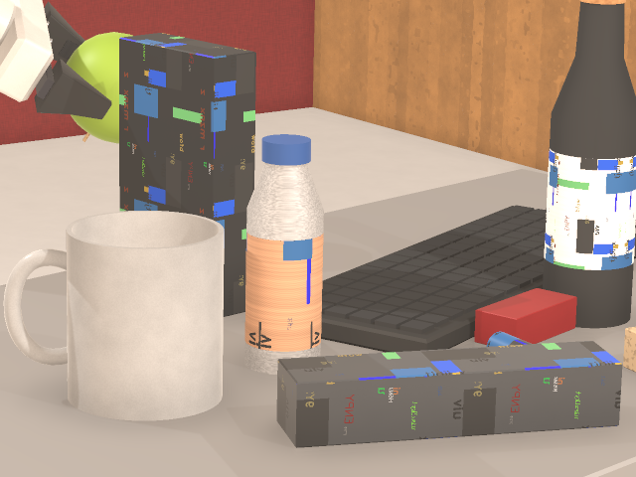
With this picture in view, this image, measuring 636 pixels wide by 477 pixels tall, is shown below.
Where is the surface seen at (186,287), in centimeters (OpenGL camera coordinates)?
(-7.5, -2.8, -124.6)

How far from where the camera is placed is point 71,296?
1.266 meters

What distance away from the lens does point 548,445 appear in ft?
4.040

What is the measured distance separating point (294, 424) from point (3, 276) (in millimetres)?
2806

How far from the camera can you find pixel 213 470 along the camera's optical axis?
1182 mm

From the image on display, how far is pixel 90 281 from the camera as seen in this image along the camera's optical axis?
124.7 centimetres

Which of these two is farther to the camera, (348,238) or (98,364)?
(348,238)

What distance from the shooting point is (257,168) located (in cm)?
488.3

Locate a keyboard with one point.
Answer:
(436, 284)

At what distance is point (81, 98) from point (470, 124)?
11.832 ft

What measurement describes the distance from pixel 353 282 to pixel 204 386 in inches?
9.71

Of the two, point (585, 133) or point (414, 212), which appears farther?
point (414, 212)

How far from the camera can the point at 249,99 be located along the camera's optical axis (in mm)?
1441

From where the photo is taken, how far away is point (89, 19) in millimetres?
5139

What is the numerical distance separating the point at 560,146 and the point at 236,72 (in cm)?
21.8

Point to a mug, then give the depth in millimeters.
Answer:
(135, 314), 1242 millimeters

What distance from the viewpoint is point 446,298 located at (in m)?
1.457

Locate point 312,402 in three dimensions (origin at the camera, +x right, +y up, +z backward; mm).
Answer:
(-3, -91, -1214)
